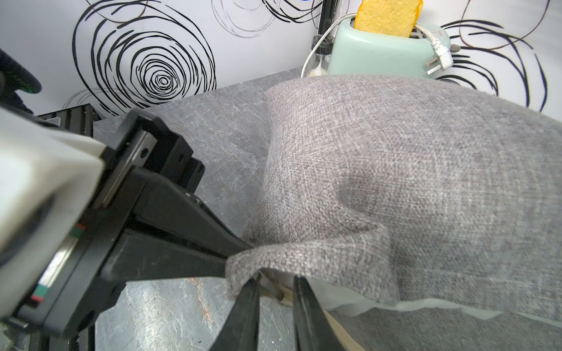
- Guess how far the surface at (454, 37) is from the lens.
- 16.8 inches.
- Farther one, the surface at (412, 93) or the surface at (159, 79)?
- The surface at (159, 79).
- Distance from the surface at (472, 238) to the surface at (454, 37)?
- 20.6 inches.
